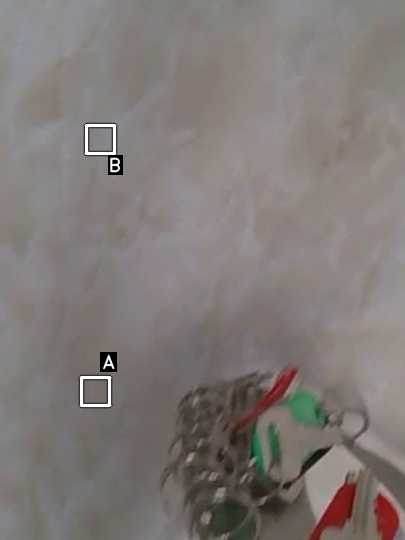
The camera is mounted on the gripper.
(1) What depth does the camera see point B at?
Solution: 368 millimeters.
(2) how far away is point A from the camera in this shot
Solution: Estimated at 406 millimeters.
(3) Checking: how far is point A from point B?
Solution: About 150 millimeters apart.
